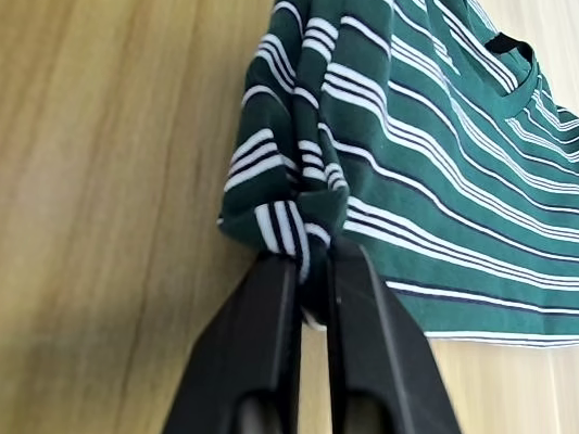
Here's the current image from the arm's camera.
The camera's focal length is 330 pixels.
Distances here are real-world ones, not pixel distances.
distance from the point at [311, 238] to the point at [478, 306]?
around 6 in
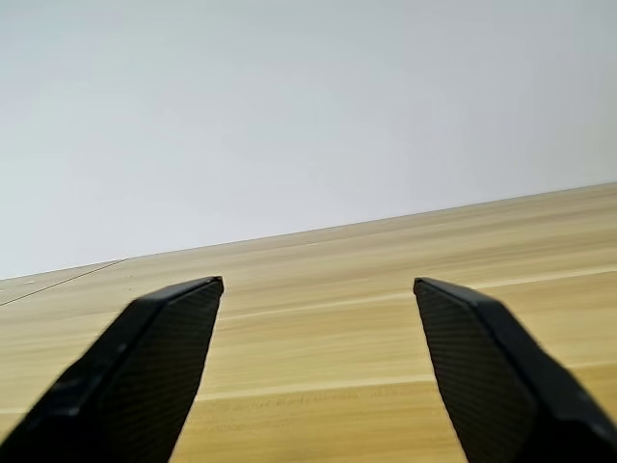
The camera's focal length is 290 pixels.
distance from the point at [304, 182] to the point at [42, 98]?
around 21 in
